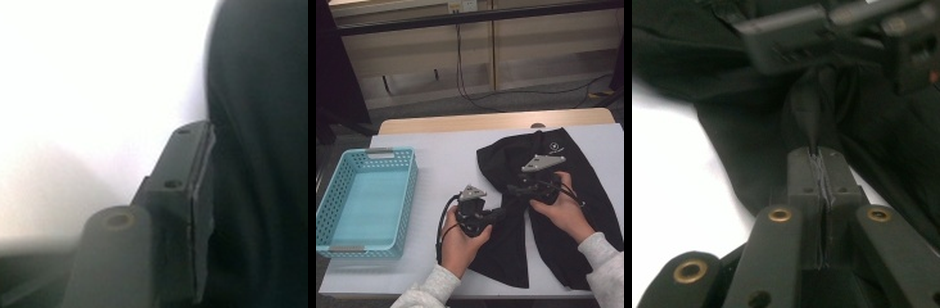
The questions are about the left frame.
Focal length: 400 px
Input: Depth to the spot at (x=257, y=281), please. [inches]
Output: 4.5 in.
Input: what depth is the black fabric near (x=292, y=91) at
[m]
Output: 0.166 m.
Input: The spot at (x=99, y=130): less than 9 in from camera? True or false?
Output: True.
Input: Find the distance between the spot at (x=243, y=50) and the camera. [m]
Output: 0.183 m.
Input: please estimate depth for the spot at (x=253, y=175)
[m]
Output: 0.148 m.
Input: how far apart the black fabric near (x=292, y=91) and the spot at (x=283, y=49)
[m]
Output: 0.026 m.
